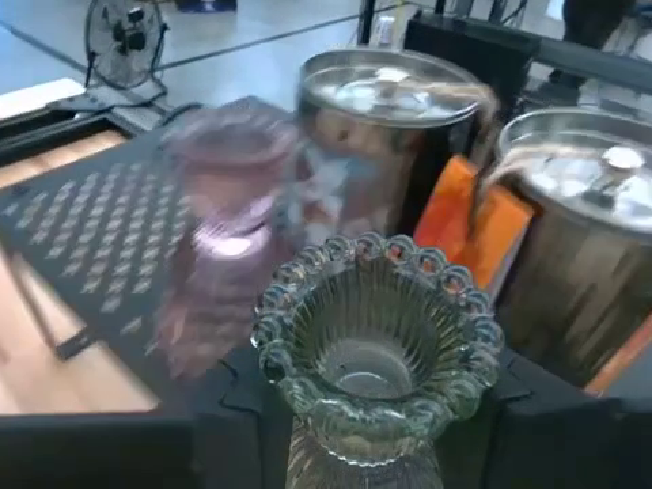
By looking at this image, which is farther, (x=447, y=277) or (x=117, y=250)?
(x=117, y=250)

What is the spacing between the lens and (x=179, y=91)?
2609 mm

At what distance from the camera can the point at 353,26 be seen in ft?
12.52

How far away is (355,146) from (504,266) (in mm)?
66

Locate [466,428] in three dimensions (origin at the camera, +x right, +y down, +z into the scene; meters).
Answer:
(0.023, 0.030, 0.071)

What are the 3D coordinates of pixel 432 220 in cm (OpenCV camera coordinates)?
(3.8, -0.8, 15.9)

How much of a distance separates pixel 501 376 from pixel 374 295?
0.091 ft

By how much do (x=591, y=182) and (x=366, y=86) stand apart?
3.68 inches

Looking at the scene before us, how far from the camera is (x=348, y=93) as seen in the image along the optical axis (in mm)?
181

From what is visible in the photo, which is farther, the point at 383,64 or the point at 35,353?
the point at 35,353

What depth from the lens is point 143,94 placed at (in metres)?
2.52

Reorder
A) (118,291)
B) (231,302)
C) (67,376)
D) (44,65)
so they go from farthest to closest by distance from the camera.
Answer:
(44,65)
(67,376)
(118,291)
(231,302)

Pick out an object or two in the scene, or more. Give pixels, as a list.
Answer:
- black mesh rack (84,211)

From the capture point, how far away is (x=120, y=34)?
7.675 ft

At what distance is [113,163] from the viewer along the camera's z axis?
0.27 m

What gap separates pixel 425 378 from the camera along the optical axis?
0.283 ft

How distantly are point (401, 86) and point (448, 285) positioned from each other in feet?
0.41

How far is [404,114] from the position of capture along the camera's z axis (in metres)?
0.17
